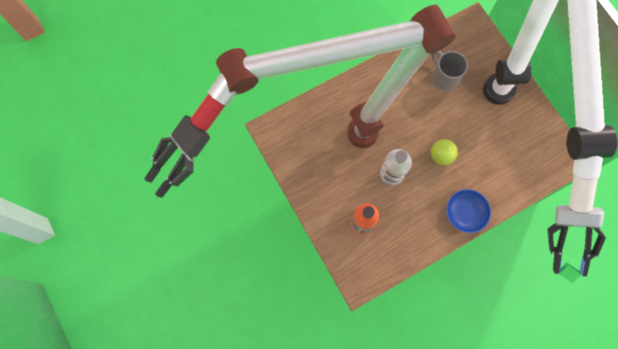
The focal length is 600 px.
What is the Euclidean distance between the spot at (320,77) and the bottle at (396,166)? Close to 1.10 m.
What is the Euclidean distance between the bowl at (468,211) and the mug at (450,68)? Close to 0.43 m.
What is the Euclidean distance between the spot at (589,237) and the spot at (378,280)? Close to 0.54 m.
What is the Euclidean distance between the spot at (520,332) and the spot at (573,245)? Close to 0.41 m.
